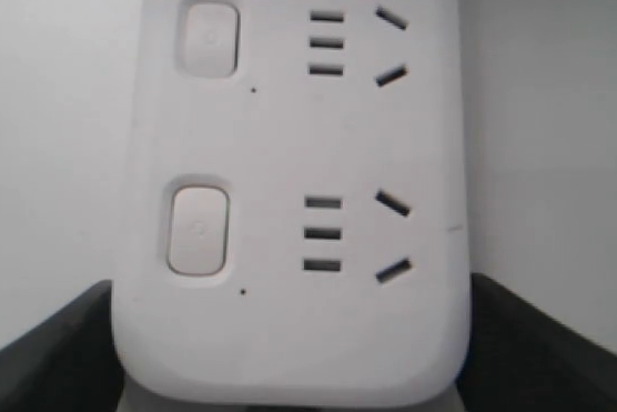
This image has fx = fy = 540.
### fingertips—the power strip at (296, 152) distance?
4.2 cm

